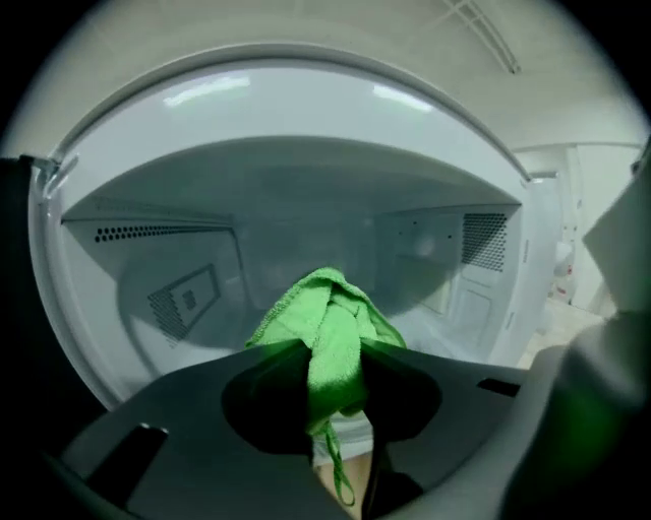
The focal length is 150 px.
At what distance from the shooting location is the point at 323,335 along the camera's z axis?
0.092m

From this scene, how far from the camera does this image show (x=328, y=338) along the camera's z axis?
92mm

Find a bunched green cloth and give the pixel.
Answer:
(332,315)

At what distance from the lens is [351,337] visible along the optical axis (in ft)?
0.307
